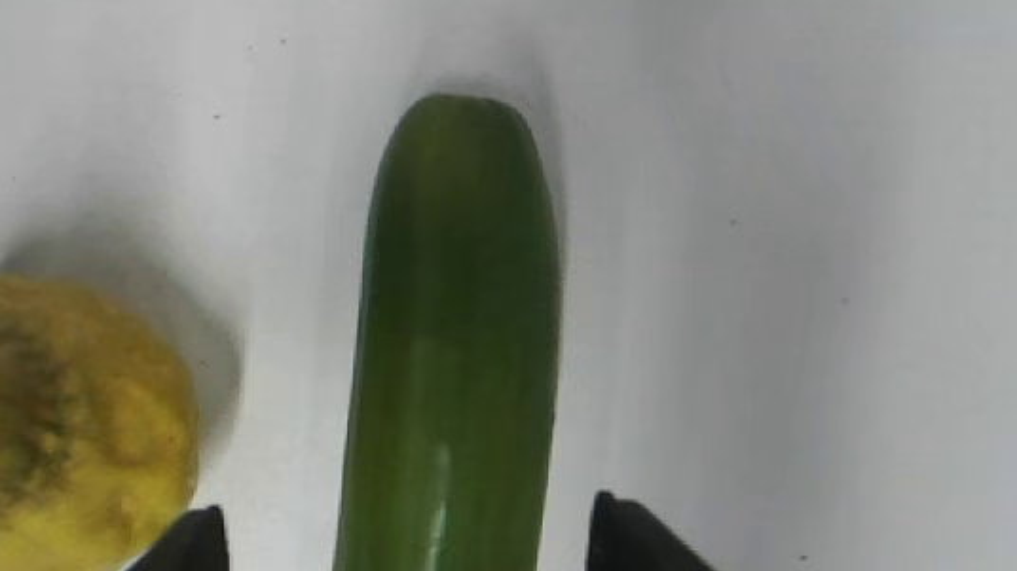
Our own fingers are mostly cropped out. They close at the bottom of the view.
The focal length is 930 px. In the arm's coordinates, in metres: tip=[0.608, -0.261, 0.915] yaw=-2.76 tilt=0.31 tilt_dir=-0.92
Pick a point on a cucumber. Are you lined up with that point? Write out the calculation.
Cucumber: pixel (439, 463)
Where the gripper would land: (428, 442)
Gap right in the image ≈ 0.003 m
Gap up in the image ≈ -0.004 m
Image right, in the arm's axes = (cos(yaw), sin(yaw)) = (cos(-2.76), sin(-2.76)) = (-0.928, -0.372)
Image up, in the arm's axes = (-sin(yaw), cos(yaw)) = (0.372, -0.928)
Move = gap right × image right + gap up × image up = 0.003 × (-0.928, -0.372) + (-0.004) × (0.372, -0.928) = (-0.004, 0.003) m
Goal = tip + move = (0.608, -0.261) + (-0.004, 0.003) = (0.604, -0.258) m
Distance to move = √((-0.004)² + 0.003²) = 0.005 m
Lined up (within 0.02 m)? 0.005 < 0.02, so yes
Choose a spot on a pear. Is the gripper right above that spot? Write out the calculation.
Pear: pixel (21, 433)
Where the gripper would land: (428, 442)
Gap right in the image ≈ -0.075 m
Gap up in the image ≈ 0.006 m
Image right, in the arm's axes = (cos(yaw), sin(yaw)) = (cos(-2.76), sin(-2.76)) = (-0.928, -0.372)
Image up, in the arm's axes = (-sin(yaw), cos(yaw)) = (0.372, -0.928)
Move = gap right × image right + gap up × image up = -0.075 × (-0.928, -0.372) + 0.006 × (0.372, -0.928) = (0.072, 0.022) m
Goal = tip + move = (0.608, -0.261) + (0.072, 0.022) = (0.680, -0.239) m
Distance to move = √(0.072² + 0.022²) = 0.075 m
Lined up (within 0.02 m)? 0.075 ≥ 0.02, so no
